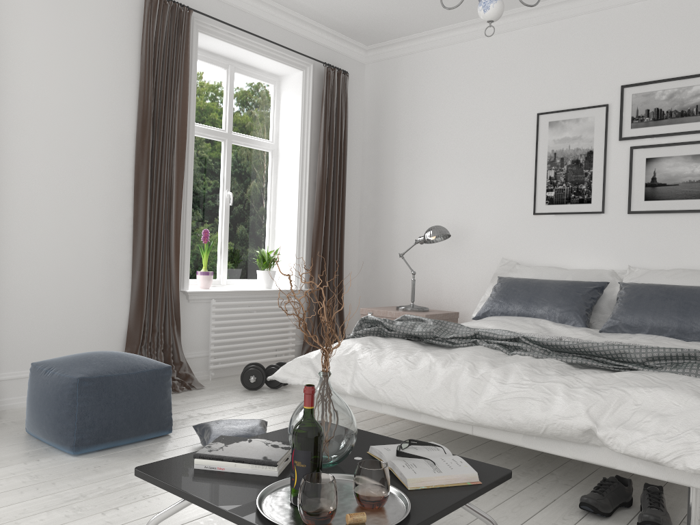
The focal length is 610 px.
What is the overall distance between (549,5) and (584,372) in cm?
335

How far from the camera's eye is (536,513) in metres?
2.34

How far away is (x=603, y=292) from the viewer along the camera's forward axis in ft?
13.6

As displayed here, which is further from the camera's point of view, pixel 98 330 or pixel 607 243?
pixel 607 243

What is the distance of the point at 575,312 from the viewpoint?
3952 millimetres

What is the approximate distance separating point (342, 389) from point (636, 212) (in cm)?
267

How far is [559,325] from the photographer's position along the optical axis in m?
3.92

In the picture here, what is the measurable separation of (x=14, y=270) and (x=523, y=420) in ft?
9.71

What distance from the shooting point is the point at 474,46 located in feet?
17.1

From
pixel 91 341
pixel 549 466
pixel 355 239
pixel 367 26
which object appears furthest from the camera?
pixel 355 239

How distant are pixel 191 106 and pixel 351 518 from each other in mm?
3668

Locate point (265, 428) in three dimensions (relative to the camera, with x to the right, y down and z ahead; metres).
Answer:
(-0.43, 0.84, 3.07)

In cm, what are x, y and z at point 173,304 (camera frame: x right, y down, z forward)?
(-125, 30, 427)

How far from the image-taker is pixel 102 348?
3996 millimetres

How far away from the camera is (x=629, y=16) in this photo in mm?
4417

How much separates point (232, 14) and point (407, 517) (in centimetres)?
425

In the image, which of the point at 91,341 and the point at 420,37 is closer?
the point at 91,341

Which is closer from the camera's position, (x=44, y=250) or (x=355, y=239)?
(x=44, y=250)

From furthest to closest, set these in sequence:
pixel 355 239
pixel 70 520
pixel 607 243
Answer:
pixel 355 239 → pixel 607 243 → pixel 70 520

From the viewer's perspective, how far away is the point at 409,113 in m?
5.65

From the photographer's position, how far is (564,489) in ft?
8.50

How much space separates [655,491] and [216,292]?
3.24m

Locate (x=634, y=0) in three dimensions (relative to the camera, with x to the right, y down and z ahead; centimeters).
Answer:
(205, -189, 438)
